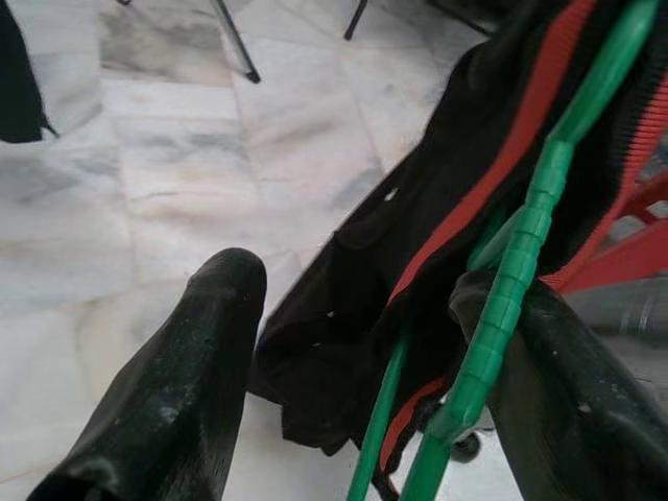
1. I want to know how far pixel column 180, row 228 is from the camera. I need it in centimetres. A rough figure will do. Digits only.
84
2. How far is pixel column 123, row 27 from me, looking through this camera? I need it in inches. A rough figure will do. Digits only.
41
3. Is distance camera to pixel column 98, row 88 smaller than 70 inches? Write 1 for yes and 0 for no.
1
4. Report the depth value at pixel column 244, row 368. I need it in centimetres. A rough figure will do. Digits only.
8
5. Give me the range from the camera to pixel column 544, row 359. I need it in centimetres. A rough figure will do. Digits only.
6
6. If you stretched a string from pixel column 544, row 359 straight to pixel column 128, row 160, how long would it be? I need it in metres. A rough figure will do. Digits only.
0.97
